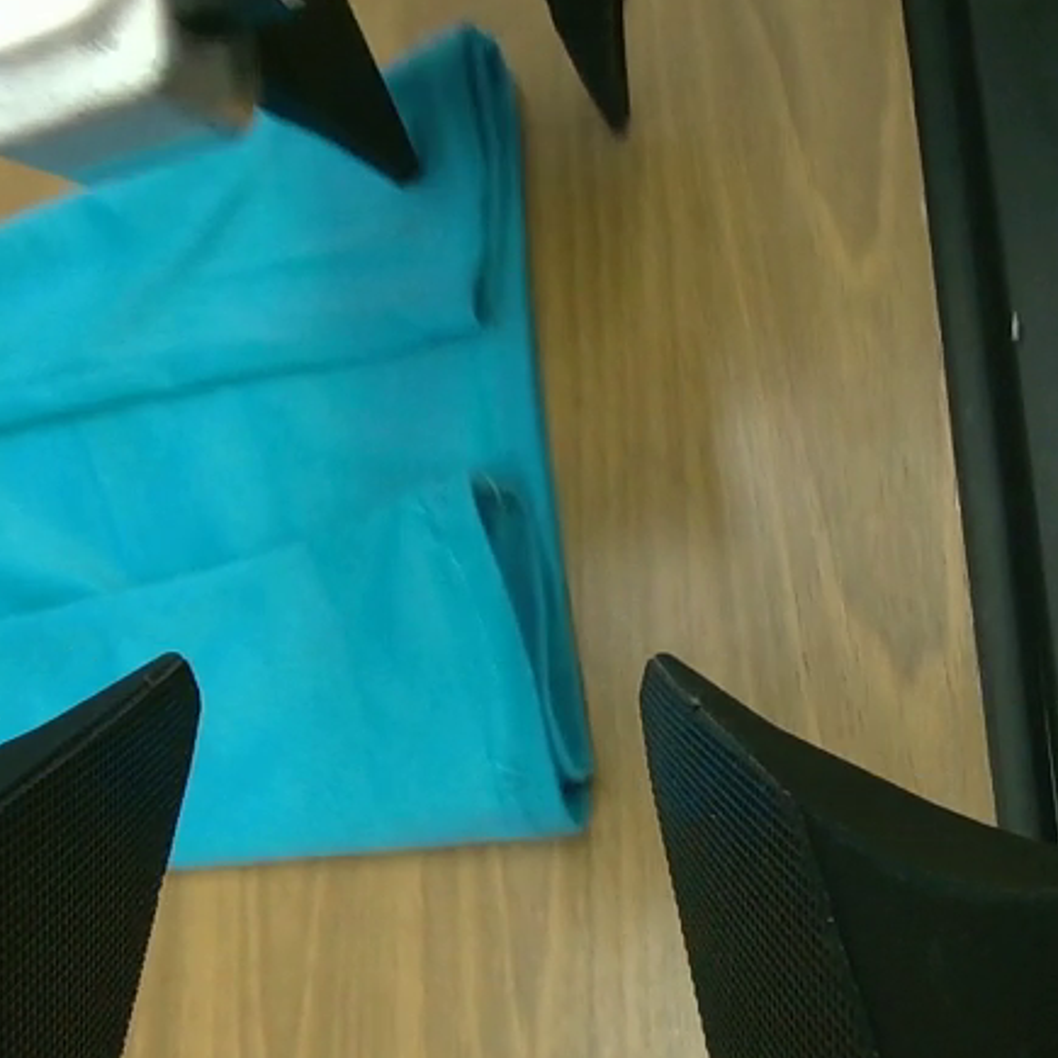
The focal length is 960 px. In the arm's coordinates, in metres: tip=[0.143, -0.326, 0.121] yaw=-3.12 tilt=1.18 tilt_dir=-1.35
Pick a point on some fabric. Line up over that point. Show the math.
Fabric: at (207, 409)
Spot straight below the gripper: (609, 729)
Error right in the image ≈ -0.132 m
Error up in the image ≈ 0.110 m
Image right, in the arm's axes = (cos(yaw), sin(yaw)) = (cos(-3.12), sin(-3.12)) = (-1.000, -0.022)
Image up, in the arm's axes = (-sin(yaw), cos(yaw)) = (0.022, -1.000)
Move = error right * image right + error up * image up = -0.132 * (-1.000, -0.022) + 0.110 * (0.022, -1.000) = (0.134, -0.107) m
New position = tip + move = (0.143, -0.326) + (0.134, -0.107) = (0.277, -0.433) m
Distance to move = sqrt(0.134^2 + (-0.107)^2) = 0.171 m
Lined up before the move (within 0.02 m)? 0.171 >= 0.02, so no
